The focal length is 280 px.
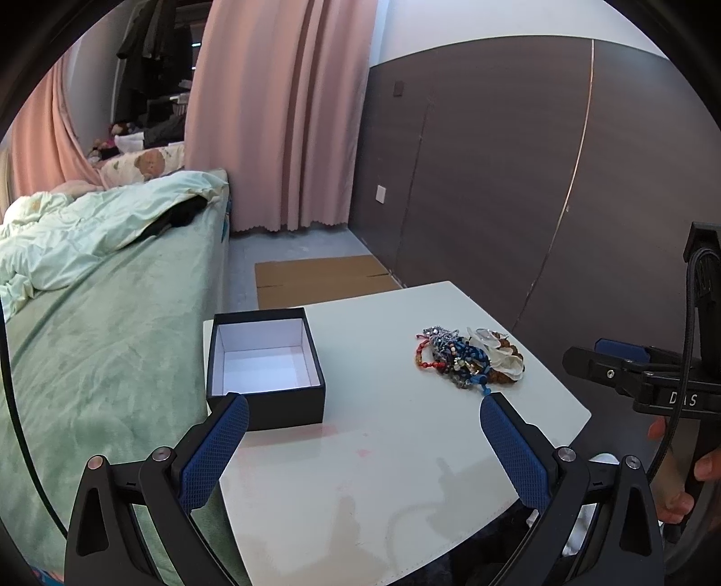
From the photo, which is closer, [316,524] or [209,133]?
[316,524]

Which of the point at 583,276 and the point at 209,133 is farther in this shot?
the point at 209,133

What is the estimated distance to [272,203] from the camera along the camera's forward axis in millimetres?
1511

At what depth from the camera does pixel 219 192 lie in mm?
766

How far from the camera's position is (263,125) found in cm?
122.2

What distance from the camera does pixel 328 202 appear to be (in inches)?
65.27

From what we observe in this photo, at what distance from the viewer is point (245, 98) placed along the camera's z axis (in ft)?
3.525

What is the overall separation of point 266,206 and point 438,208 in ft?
3.406

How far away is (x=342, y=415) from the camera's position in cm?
27.0

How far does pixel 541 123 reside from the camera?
519 millimetres

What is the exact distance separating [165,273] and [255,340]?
0.303 meters

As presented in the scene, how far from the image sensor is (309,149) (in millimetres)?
1390

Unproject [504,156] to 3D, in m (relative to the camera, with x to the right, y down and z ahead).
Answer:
(0.440, -0.486, 0.680)

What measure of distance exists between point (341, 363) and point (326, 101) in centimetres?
157.7

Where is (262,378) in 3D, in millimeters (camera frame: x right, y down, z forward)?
(-110, 72, 287)

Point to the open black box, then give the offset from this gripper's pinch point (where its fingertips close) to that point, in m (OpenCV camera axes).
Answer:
(265, 366), offset (-0.111, 0.026, 0.170)

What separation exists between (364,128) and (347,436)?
5.748ft

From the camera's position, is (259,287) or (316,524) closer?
(316,524)
